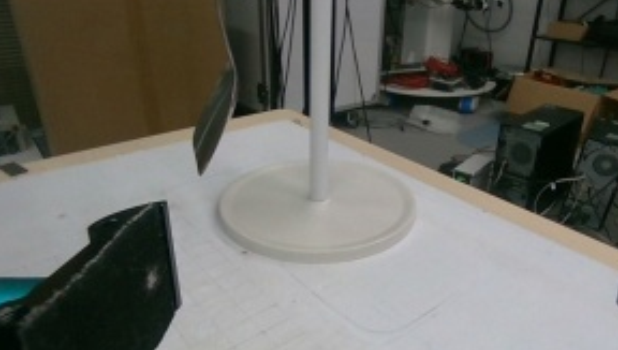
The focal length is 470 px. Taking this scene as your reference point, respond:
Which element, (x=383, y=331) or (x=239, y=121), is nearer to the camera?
(x=383, y=331)

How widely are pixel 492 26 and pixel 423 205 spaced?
326.5cm

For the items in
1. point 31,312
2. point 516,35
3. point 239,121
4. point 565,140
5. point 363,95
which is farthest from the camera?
point 516,35

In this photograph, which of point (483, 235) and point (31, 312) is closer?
point (31, 312)

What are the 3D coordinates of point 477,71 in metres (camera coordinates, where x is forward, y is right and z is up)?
(3.071, 1.129, 0.689)

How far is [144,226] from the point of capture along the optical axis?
0.261 ft

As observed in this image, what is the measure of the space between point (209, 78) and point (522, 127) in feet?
4.330

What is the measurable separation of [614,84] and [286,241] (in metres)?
2.516

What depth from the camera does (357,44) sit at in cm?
266.2

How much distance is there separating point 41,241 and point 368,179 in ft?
1.101

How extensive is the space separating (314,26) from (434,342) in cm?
28.6

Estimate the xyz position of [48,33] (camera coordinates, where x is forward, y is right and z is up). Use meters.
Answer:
(1.743, -0.912, 0.496)

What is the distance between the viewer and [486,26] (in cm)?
336.7

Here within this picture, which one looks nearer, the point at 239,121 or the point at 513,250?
the point at 513,250

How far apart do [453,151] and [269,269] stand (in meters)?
2.189

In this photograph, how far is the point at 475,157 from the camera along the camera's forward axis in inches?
73.89

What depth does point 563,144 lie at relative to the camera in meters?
1.652

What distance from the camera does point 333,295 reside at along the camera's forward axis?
375mm

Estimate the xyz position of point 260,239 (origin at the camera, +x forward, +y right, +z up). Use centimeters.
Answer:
(43.4, -4.4, -6.0)

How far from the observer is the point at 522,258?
1.352 ft

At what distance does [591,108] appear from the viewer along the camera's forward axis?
2202mm

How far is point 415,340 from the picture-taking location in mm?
326

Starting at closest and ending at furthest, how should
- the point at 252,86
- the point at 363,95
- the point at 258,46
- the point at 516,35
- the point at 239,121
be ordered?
the point at 239,121 → the point at 258,46 → the point at 252,86 → the point at 363,95 → the point at 516,35
